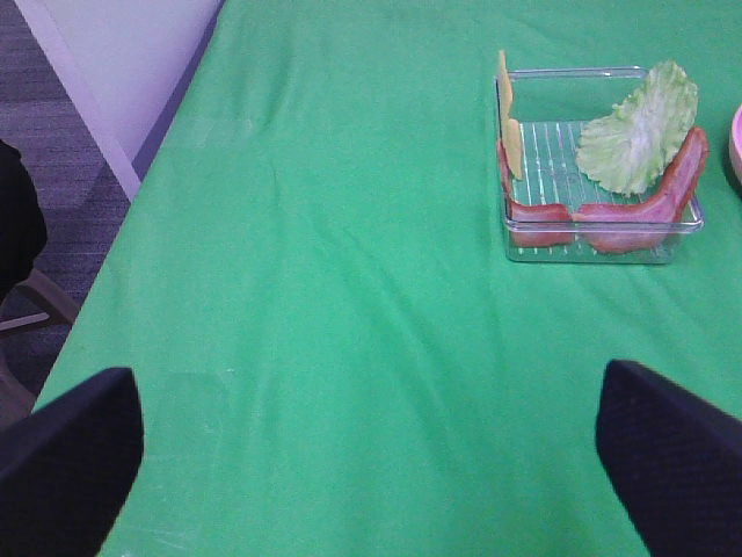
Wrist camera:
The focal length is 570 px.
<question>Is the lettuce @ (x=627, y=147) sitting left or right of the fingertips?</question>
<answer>right</answer>
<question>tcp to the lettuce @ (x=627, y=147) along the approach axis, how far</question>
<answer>37.4 cm</answer>
